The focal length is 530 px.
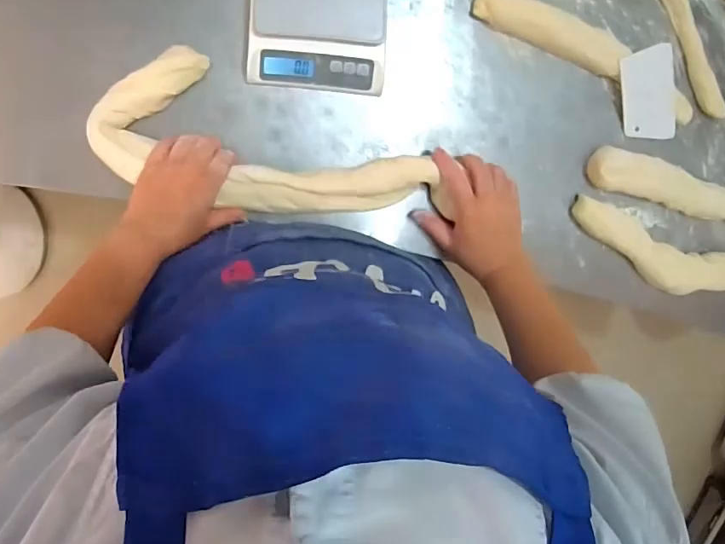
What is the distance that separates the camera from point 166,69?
1.643 feet

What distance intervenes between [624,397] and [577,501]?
0.688ft

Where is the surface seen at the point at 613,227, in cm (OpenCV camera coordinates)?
(34.7, -6.3, 65.6)

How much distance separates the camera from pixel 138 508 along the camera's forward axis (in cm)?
17.1

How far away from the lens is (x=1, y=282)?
1.193 meters

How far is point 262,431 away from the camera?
19.6 cm

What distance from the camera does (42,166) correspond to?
523 millimetres

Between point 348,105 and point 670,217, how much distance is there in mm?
502

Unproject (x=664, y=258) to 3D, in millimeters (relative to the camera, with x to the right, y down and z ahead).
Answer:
(456, -27, 686)

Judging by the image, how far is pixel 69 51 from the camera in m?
0.492

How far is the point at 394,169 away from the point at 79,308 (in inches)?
13.92

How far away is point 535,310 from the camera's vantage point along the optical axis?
53.8cm

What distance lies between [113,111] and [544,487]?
0.522 meters

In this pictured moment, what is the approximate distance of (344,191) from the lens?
0.565 meters

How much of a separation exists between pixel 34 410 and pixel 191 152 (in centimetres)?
32.3

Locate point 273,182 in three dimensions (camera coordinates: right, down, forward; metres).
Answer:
(-0.092, -0.095, 0.549)

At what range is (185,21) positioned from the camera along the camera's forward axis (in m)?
0.512
